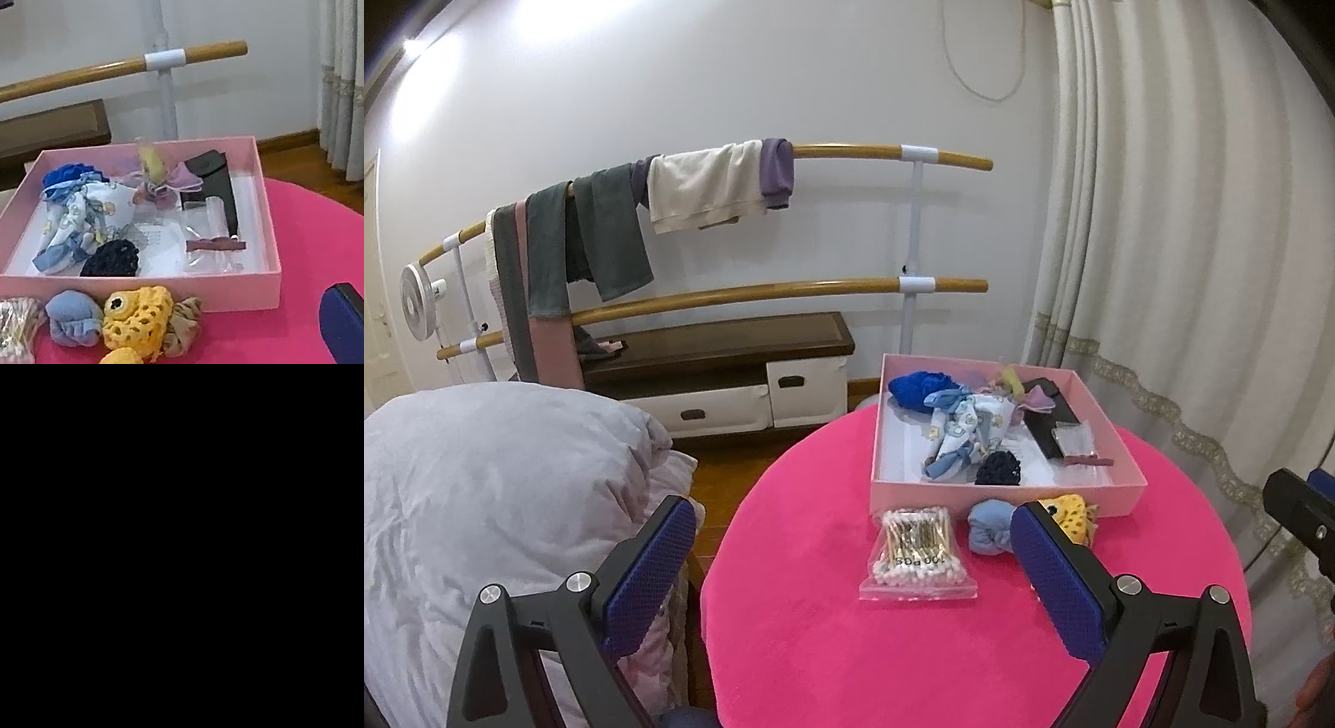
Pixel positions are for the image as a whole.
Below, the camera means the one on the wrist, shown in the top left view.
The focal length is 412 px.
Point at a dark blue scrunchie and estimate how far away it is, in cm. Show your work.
Pixel: (111, 258)
Edge pixels: (87, 258), (139, 258)
Span in pixels = 139 - 87 = 52 px
Real span ≈ 5.0 cm
Depth = focal length · real span / span in pixels = 412 · 5.0 / 52 = 39.6 cm
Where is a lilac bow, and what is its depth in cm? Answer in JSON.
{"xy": [166, 189], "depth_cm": 46.8}
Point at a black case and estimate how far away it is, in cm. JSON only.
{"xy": [210, 179], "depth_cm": 47.1}
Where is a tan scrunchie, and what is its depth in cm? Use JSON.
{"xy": [184, 325], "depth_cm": 30.3}
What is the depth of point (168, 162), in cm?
53.2
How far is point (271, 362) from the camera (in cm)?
28.8
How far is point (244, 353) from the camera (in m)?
0.300
